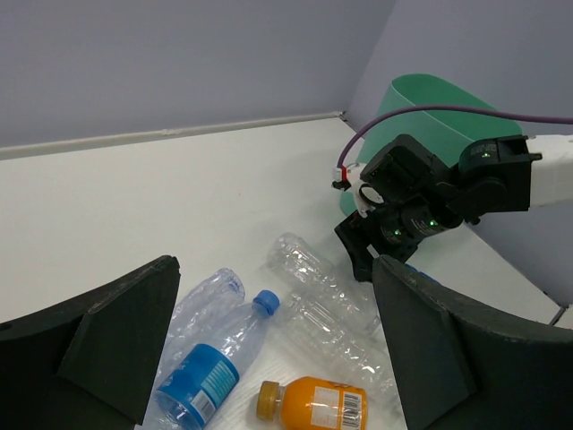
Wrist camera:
Since the bottle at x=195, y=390 won't move, the teal bin at x=444, y=132 must go to the left in the image to meet it.
Along the image's vertical axis, the teal bin at x=444, y=132 is displaced from the bottle in this direction: up.
